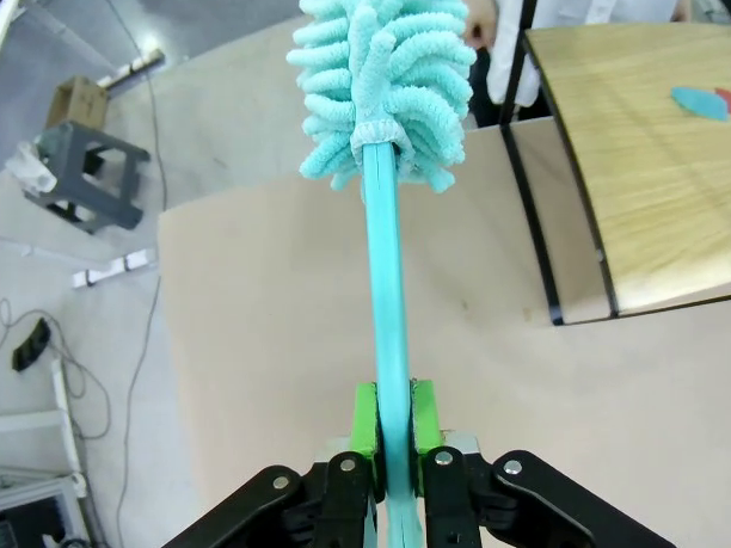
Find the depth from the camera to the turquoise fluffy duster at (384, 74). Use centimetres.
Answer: 12.5
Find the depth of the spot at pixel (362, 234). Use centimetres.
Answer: 42.3
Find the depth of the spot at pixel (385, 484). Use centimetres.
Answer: 12.4
